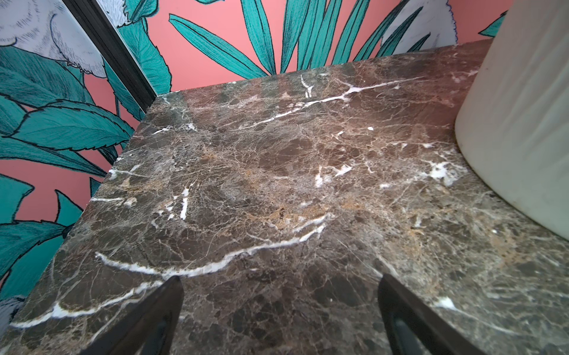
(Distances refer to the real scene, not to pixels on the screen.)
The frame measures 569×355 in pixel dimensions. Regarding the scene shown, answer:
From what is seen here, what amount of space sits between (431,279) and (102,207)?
1.094ft

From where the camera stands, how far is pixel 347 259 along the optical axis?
0.529ft

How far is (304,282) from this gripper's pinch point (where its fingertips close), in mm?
72

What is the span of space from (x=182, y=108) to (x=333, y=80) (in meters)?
0.26

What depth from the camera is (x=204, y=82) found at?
1.366ft

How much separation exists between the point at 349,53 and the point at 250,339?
0.43m

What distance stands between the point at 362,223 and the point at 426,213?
0.182ft

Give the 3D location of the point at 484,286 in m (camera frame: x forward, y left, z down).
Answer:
(0.138, -0.142, 0.074)

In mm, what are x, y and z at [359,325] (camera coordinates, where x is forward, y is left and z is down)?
(135, -55, 98)

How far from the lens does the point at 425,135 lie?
227mm

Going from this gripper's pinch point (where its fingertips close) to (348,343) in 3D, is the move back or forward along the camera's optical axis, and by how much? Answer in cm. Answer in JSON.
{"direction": "forward", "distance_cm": 3.7}

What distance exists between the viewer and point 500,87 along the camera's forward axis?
16.5 cm

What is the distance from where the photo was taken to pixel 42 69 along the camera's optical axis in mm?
262

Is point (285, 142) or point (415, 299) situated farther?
point (285, 142)

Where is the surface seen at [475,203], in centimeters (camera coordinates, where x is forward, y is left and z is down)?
(17.3, -17.0, 2.6)

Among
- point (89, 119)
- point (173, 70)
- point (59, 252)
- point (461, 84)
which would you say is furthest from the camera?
point (173, 70)

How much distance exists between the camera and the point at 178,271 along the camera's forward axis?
0.580ft

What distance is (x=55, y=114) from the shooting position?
0.892ft

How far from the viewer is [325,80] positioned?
13.05 inches

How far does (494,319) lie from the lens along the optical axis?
0.416ft

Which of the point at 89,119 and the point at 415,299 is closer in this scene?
the point at 415,299

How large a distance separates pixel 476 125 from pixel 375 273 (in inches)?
6.35

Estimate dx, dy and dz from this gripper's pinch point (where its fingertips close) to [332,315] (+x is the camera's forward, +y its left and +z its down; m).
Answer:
(0.047, -0.039, 0.044)

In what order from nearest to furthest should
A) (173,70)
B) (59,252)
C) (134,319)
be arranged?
(134,319) < (59,252) < (173,70)

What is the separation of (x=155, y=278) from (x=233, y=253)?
7.1cm

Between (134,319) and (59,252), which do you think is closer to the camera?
(134,319)

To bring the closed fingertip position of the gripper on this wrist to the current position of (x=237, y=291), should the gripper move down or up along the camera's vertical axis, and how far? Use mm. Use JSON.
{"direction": "down", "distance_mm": 39}
